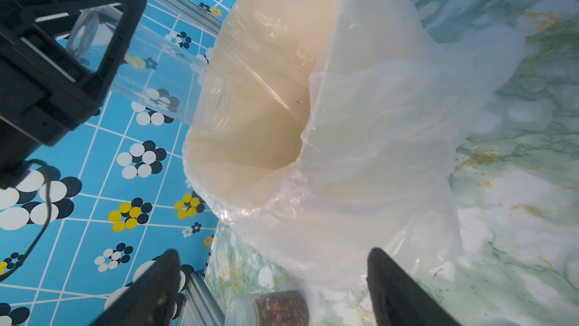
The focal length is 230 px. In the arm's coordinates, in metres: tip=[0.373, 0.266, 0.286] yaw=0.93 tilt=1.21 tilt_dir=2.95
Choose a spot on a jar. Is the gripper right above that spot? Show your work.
Jar: pixel (262, 316)
Where the gripper would land: (348, 267)
Gap right in the image ~ -0.229 m
Gap up in the image ~ -0.051 m
Image right, in the arm's axes = (cos(yaw), sin(yaw)) = (cos(0.93), sin(0.93)) = (0.598, 0.802)
Image up, in the arm's axes = (-sin(yaw), cos(yaw)) = (-0.802, 0.598)
Move = gap right * image right + gap up * image up = -0.229 * (0.598, 0.802) + (-0.051) * (-0.802, 0.598) = (-0.096, -0.214) m
Target = tip + move = (0.373, 0.266) + (-0.096, -0.214) = (0.277, 0.052) m
Length of the move = sqrt((-0.096)**2 + (-0.214)**2) = 0.235 m
Lined up (within 0.02 m)? 0.235 >= 0.02, so no
